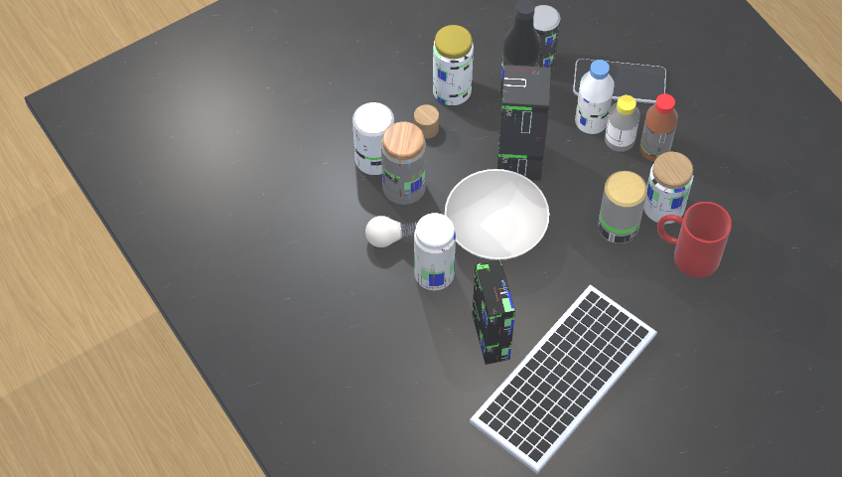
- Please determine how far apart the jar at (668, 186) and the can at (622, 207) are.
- 8 centimeters
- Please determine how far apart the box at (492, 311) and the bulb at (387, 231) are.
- 28 centimeters
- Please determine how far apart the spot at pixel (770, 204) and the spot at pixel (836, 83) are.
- 108 centimeters
